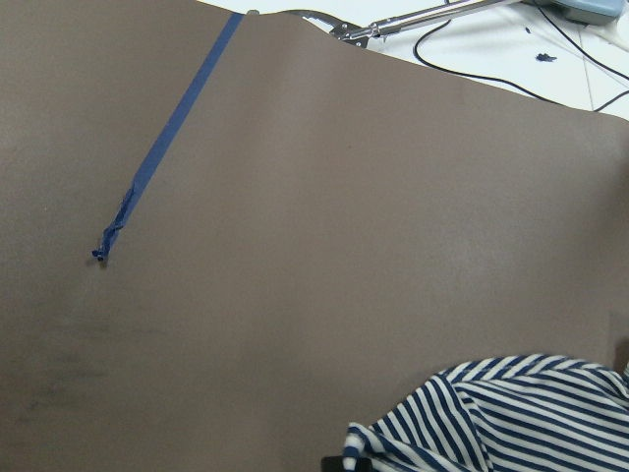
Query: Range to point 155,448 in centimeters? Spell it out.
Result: Twenty-one centimetres.
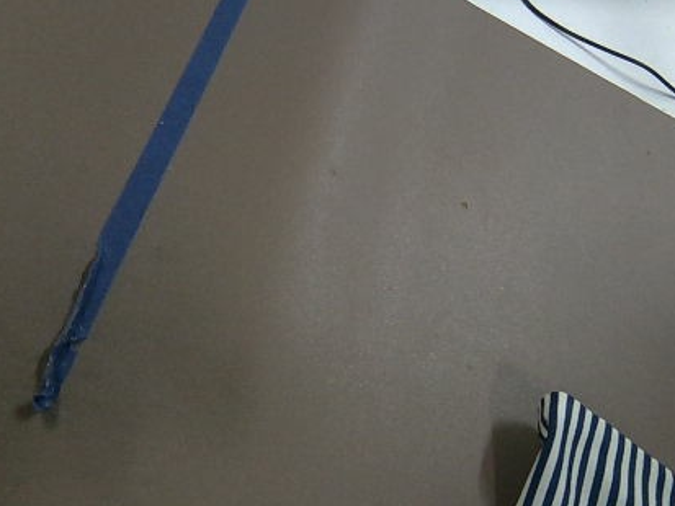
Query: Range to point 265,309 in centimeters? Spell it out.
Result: Twenty-seven centimetres.
